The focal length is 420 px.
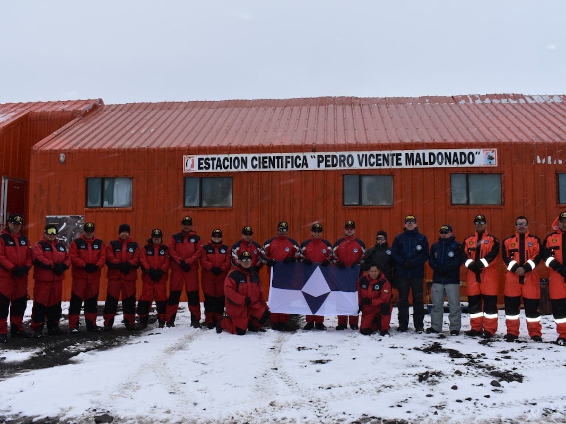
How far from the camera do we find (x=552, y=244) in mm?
6663

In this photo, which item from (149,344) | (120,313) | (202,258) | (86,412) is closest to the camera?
(86,412)

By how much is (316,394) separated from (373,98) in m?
11.1

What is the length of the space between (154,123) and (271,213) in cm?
496

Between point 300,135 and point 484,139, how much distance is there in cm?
456

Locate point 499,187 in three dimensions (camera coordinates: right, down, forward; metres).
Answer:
(5.24, -0.58, 10.13)

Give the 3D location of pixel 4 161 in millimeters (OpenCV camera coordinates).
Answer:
(-7877, -1419, 12013)

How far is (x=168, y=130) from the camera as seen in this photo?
12.1m

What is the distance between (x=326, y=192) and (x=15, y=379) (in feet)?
24.3

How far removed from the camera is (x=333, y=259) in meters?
7.70

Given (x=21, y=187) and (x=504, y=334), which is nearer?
(x=504, y=334)

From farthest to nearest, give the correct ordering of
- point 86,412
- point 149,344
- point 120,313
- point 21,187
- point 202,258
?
point 21,187
point 120,313
point 202,258
point 149,344
point 86,412

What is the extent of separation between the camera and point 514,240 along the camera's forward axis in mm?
6855

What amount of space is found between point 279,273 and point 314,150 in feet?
12.6

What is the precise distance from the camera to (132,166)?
1103cm

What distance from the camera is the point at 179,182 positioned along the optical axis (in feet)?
35.7

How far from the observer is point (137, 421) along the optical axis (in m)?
3.75

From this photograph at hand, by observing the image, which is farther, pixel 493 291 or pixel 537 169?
pixel 537 169

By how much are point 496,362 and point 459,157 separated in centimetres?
599

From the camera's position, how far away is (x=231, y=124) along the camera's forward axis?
484 inches

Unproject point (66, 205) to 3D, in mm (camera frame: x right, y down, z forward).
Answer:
(-5693, -161, 11156)

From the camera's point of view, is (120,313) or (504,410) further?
(120,313)

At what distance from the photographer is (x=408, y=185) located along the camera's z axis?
10.2 metres
